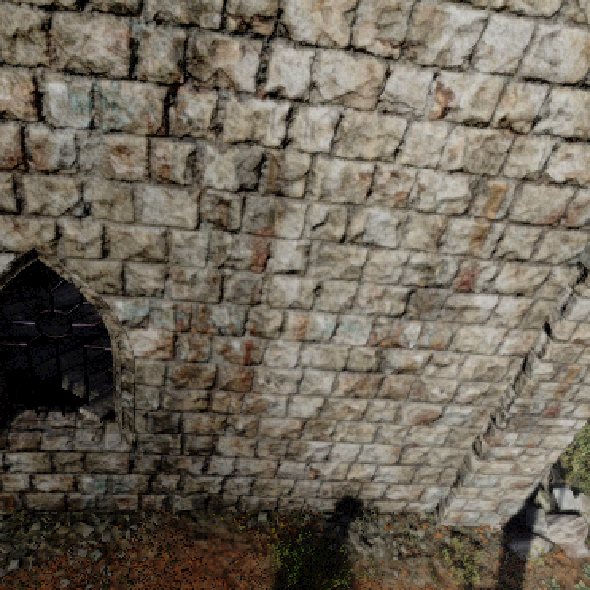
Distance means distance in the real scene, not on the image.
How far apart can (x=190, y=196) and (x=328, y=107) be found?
5.28 feet

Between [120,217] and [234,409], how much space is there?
126 inches

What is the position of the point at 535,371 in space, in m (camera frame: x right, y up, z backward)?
(3.14, -1.04, -7.01)

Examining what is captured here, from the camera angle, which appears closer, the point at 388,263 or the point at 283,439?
the point at 388,263

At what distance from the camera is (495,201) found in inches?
228

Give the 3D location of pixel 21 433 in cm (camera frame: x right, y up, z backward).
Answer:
(-395, -201, -693)

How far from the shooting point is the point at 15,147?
465 centimetres

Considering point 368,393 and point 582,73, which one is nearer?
point 582,73

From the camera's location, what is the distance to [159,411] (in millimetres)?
6911

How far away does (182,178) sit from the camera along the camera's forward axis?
511 centimetres

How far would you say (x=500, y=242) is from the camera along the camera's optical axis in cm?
610

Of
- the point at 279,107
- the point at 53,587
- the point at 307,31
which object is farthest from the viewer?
the point at 53,587

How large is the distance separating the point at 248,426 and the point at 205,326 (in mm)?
1950

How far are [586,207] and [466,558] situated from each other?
5848 millimetres

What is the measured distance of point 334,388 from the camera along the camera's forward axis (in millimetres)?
7102

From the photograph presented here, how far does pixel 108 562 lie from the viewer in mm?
7268

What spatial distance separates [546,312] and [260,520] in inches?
213

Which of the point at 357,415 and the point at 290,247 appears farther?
the point at 357,415

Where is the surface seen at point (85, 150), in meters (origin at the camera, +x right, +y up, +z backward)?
(-2.02, 1.37, -4.78)

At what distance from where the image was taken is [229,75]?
464cm

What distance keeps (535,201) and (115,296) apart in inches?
189

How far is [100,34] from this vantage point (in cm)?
426

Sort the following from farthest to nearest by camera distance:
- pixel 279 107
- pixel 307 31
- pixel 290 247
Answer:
pixel 290 247 → pixel 279 107 → pixel 307 31
